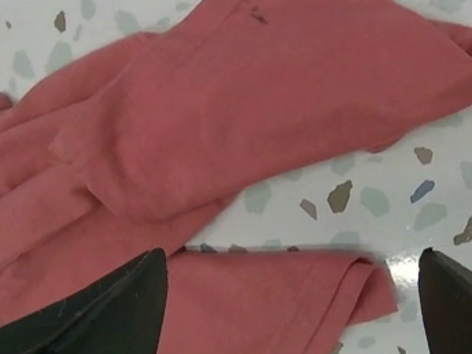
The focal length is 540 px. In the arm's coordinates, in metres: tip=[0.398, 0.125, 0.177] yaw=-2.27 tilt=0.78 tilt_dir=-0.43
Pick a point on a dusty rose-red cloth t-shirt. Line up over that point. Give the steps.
Dusty rose-red cloth t-shirt: at (295, 67)
Going straight down, the gripper lands at: (369, 195)
Gap right in the image ≈ -0.035 m
Gap up in the image ≈ 0.068 m
Image right, in the arm's axes = (cos(yaw), sin(yaw)) = (cos(-2.27), sin(-2.27)) = (-0.644, -0.765)
Image up, in the arm's axes = (-sin(yaw), cos(yaw)) = (0.765, -0.644)
Move = gap right · image right + gap up · image up = -0.035 · (-0.644, -0.765) + 0.068 · (0.765, -0.644) = (0.075, -0.017) m
Target = tip + move = (0.398, 0.125) + (0.075, -0.017) = (0.473, 0.108) m
Length of the move = √(0.075² + (-0.017)²) = 0.077 m
Lined up before the move (within 0.02 m)? 0.077 ≥ 0.02, so no
